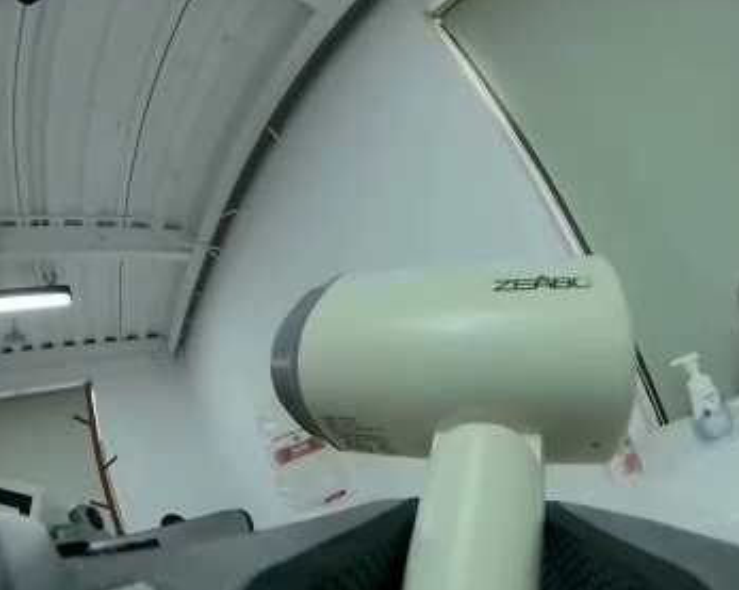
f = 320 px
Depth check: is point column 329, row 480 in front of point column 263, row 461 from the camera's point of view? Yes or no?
Yes.
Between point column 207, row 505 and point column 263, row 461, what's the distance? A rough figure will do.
69 inches.
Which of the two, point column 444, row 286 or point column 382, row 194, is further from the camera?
Point column 382, row 194.
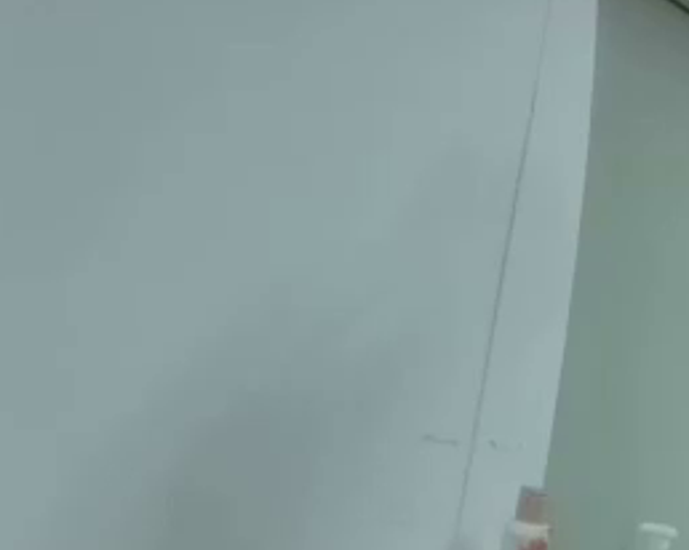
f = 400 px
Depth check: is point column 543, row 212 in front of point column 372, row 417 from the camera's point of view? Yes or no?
No.
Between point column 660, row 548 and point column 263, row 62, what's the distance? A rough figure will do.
31 inches.
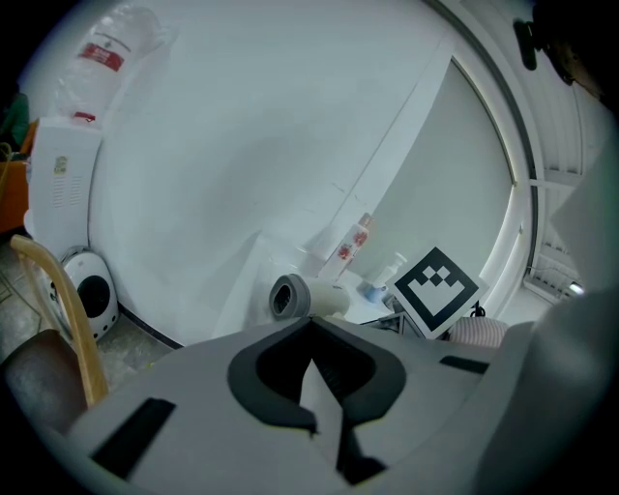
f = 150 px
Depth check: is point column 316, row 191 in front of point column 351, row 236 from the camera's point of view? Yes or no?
No.
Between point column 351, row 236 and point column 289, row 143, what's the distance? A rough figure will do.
11 inches.
